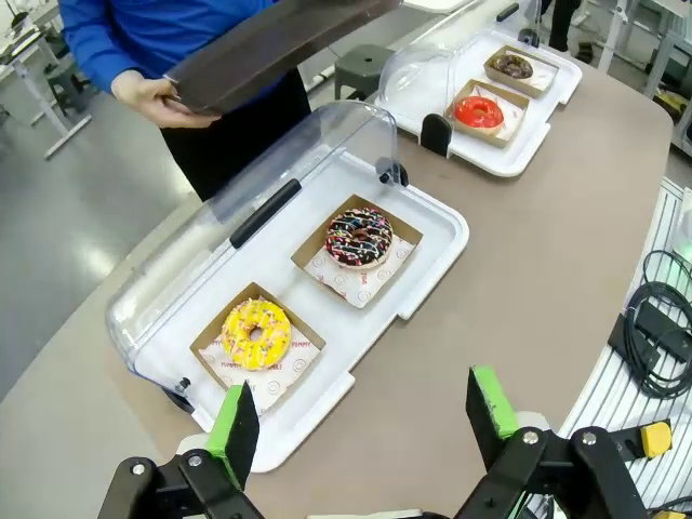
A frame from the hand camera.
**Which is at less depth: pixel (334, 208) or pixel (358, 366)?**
pixel (358, 366)

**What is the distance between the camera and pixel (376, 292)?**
52.6 cm

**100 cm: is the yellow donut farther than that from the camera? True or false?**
false

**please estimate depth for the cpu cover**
not in this picture

